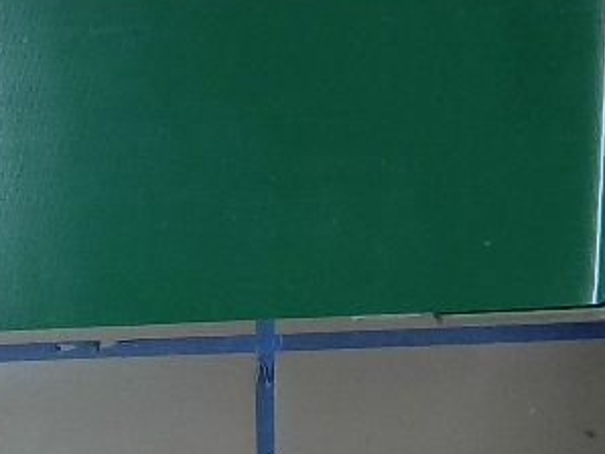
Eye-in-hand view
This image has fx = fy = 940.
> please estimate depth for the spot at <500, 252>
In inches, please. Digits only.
16.9
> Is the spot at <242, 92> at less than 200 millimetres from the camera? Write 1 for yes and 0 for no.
0
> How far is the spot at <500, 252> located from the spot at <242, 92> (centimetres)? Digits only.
13.5
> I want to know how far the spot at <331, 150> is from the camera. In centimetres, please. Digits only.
40.7
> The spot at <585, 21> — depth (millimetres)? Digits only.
401
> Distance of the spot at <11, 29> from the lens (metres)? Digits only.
0.377
